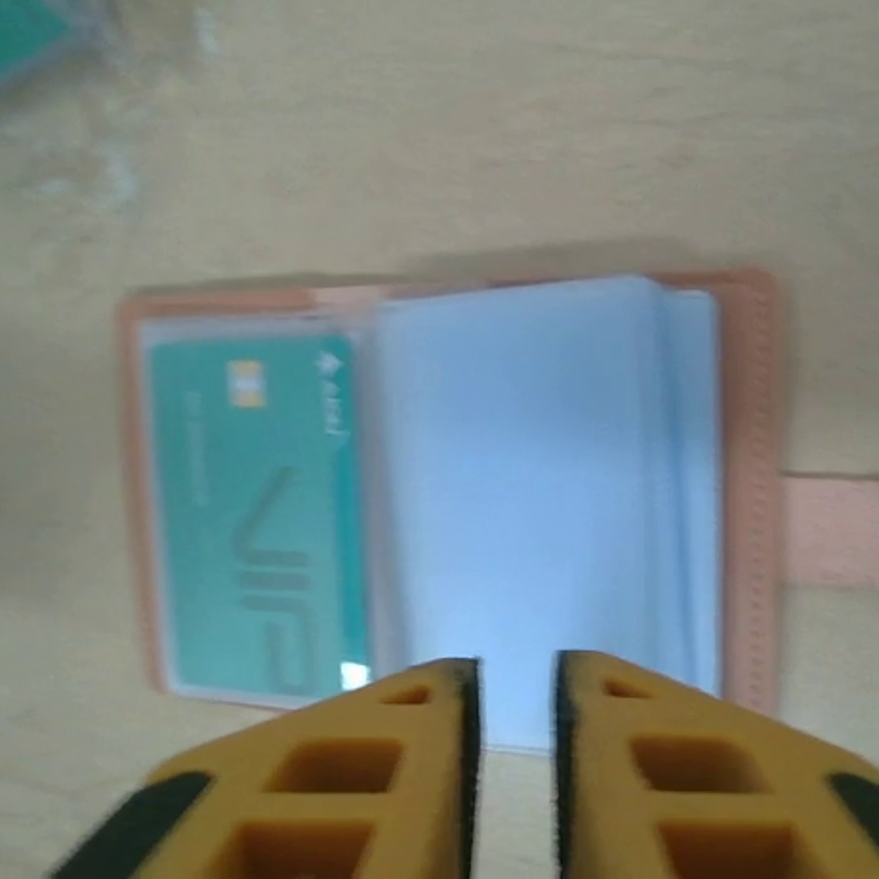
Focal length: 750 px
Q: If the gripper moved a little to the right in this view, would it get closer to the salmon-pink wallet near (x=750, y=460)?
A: yes
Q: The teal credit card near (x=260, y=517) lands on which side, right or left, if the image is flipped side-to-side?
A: right
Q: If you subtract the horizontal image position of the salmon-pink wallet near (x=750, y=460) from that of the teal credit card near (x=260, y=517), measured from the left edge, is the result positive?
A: no
